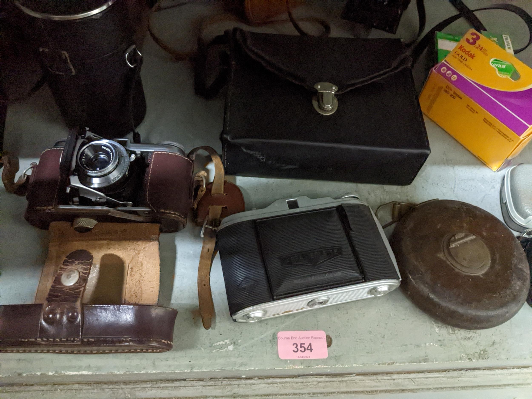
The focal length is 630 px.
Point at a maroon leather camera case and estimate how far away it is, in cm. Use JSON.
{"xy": [155, 189], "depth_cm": 52.1}
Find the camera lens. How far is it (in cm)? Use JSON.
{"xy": [102, 164], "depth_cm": 50.6}
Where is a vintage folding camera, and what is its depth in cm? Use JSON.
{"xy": [304, 257], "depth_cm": 50.9}
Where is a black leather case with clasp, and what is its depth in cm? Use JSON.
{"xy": [309, 133], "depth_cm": 55.0}
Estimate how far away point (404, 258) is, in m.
0.543
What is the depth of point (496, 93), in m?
0.573
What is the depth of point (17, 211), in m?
0.572
